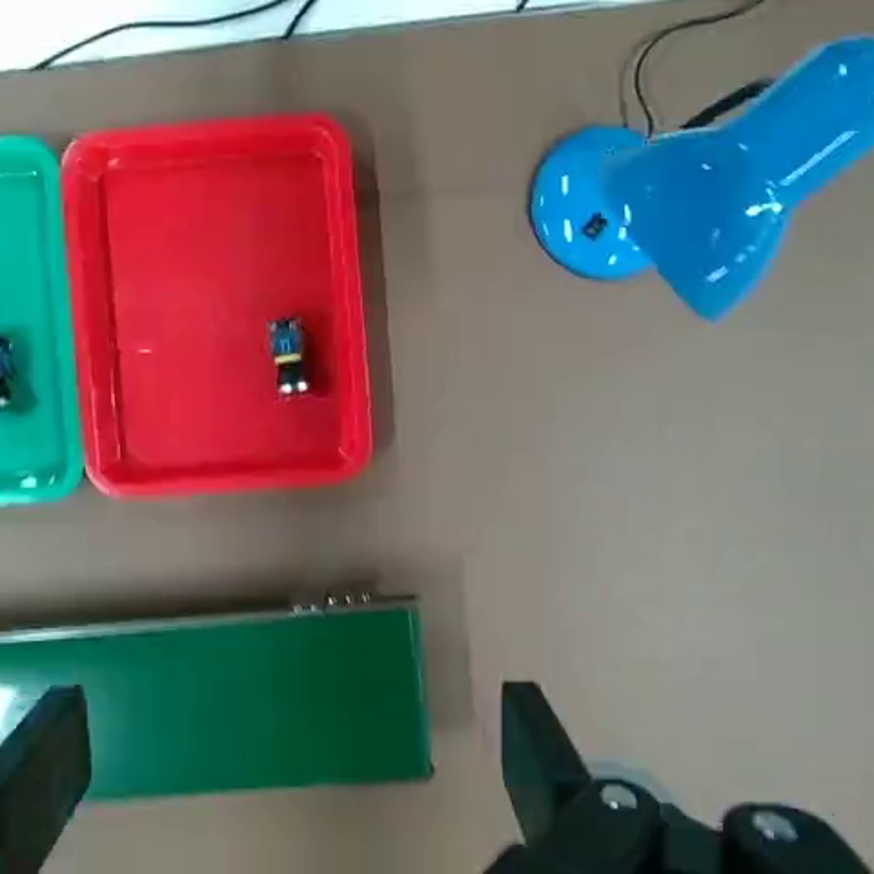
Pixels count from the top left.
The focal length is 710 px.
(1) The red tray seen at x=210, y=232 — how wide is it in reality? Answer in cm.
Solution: 26 centimeters
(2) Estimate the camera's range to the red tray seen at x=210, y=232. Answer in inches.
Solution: 26 inches
